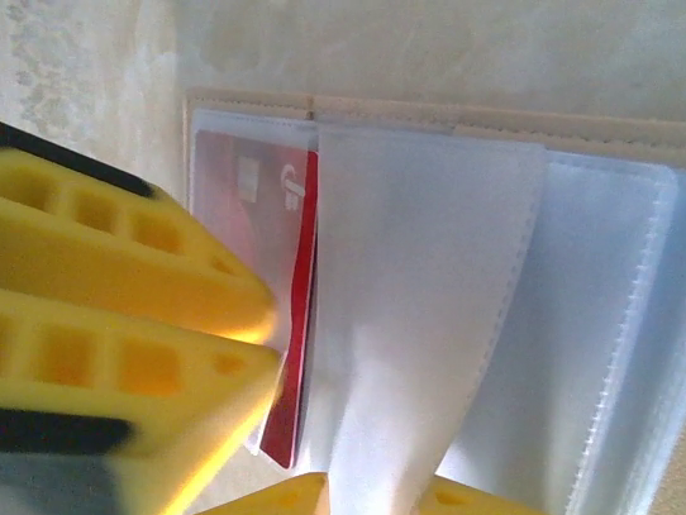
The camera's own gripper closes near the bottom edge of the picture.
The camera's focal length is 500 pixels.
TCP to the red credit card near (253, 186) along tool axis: 2.2 inches.
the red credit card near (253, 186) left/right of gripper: Left.
